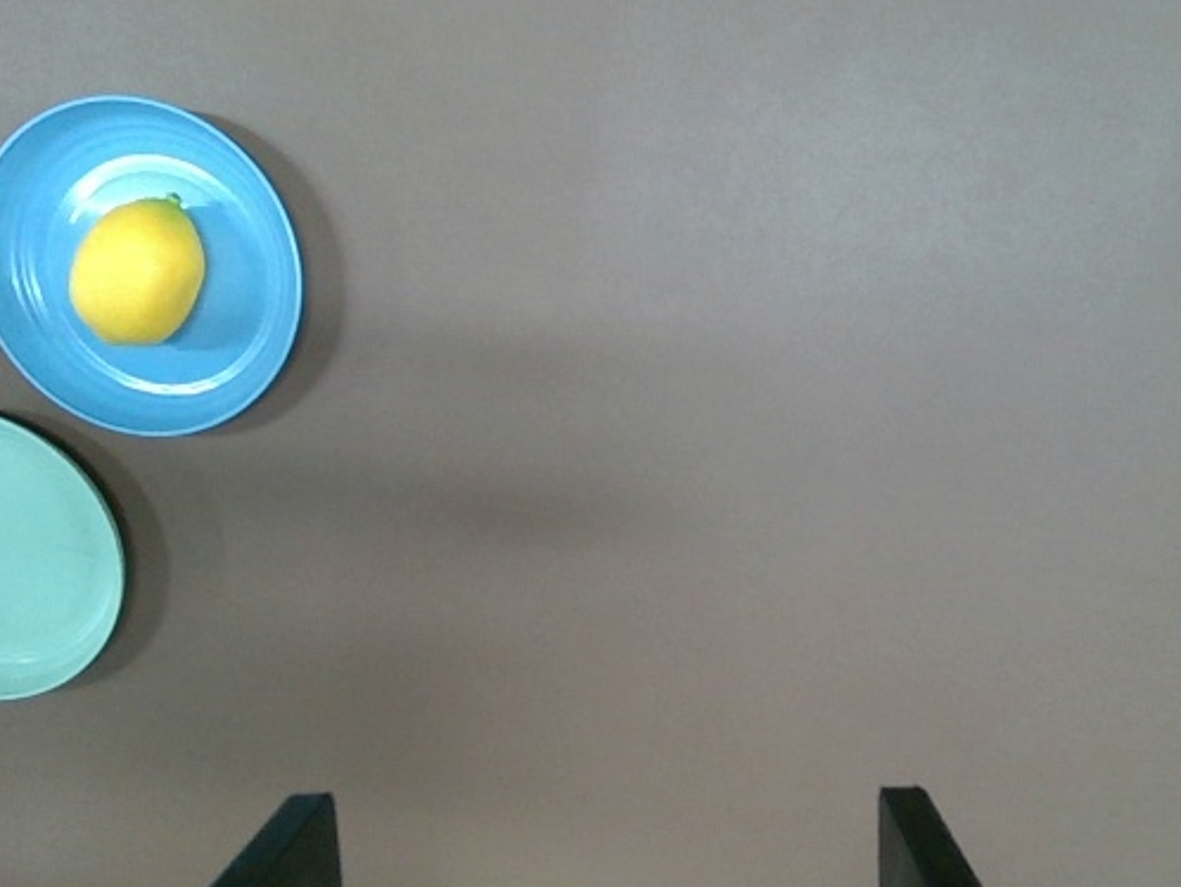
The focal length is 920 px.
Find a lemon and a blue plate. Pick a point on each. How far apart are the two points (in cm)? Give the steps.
Lemon: at (136, 269), depth ≈ 51.1 cm
Blue plate: at (93, 155), depth ≈ 54.6 cm
Gap across the image ≈ 8.9 cm
Depth gap = 54.6 − 51.1 = 3.5 cm
Total distance = √(gap across the image² + depth gap²) = √(8.9² + 3.5²) = 9.6 cm
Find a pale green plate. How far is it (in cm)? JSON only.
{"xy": [15, 549], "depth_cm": 60.5}
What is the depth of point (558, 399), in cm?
58.1
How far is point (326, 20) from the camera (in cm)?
53.5
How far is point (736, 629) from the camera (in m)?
0.612
